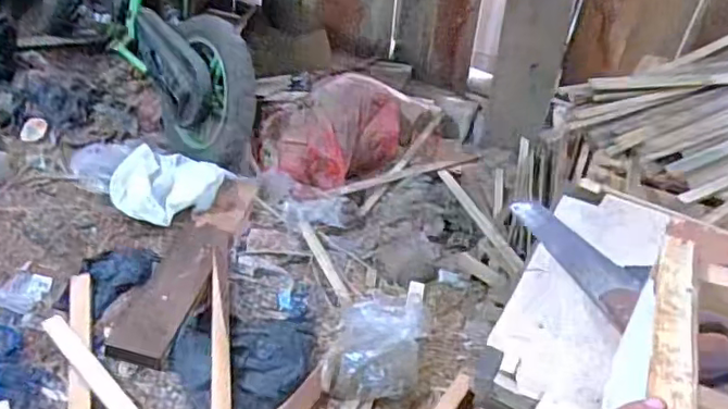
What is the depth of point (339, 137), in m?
1.478
